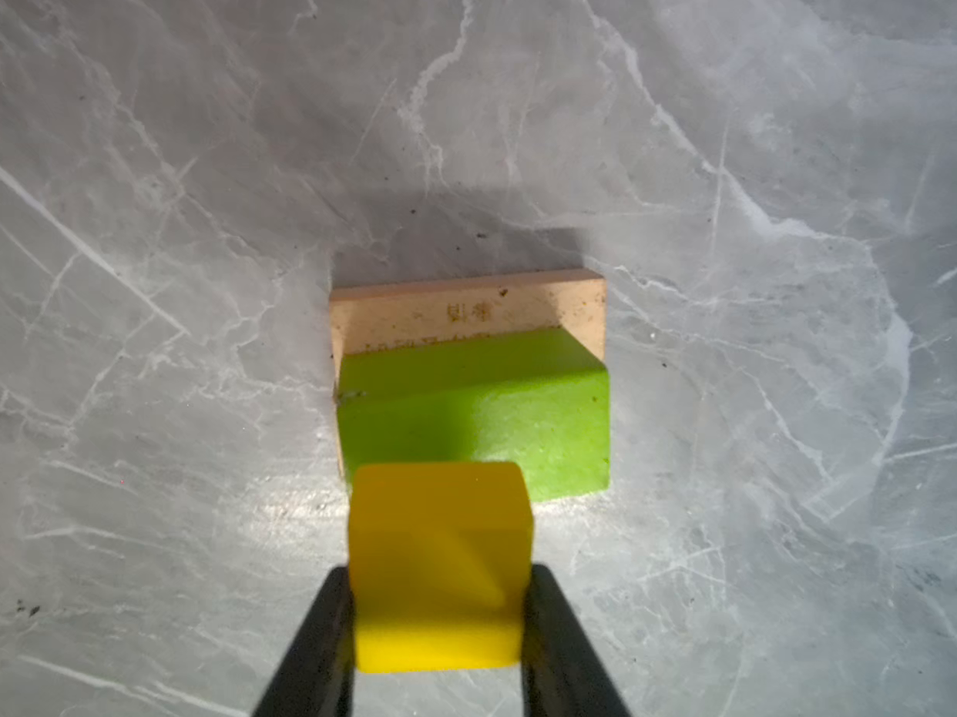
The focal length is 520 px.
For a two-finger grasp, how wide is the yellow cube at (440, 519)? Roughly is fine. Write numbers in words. Three centimetres
